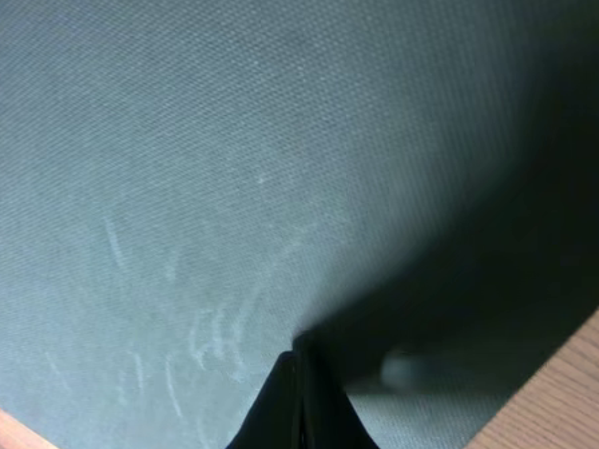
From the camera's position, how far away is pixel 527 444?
177mm

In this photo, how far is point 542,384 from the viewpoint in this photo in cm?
16.5

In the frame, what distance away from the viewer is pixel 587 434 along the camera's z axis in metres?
0.17

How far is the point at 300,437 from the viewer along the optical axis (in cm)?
6.7

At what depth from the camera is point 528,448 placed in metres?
0.18

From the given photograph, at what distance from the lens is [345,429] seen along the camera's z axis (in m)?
0.06
